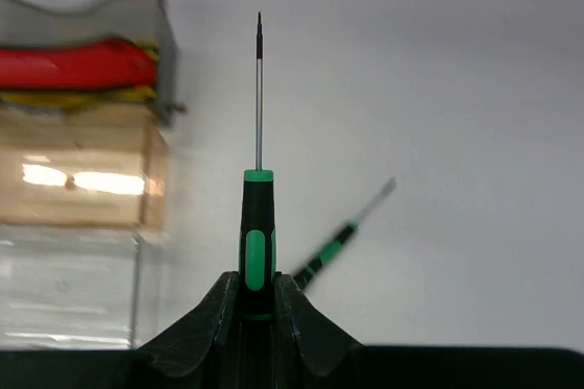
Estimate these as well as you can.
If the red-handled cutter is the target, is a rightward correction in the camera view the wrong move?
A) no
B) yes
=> B
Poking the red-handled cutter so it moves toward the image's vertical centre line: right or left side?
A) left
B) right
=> A
